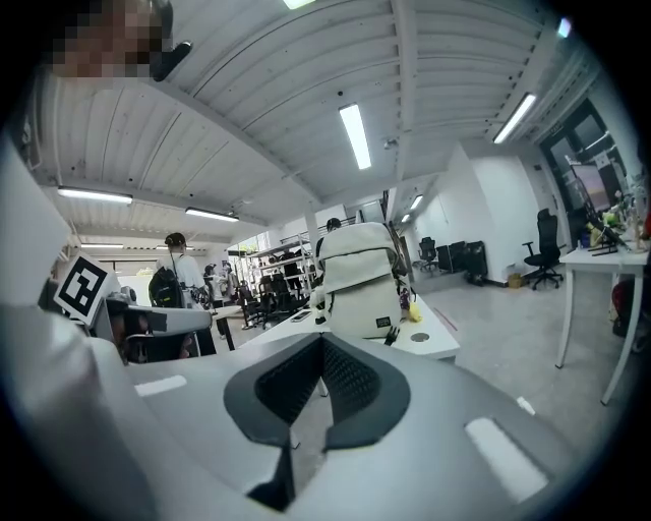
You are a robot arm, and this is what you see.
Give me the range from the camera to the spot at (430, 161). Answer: 256.3 cm
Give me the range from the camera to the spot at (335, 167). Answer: 263.9 cm
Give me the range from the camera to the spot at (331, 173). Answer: 281.8 cm
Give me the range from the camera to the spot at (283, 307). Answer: 298.1 cm
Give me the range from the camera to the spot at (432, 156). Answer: 240.2 cm
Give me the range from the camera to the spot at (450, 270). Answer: 309.4 cm
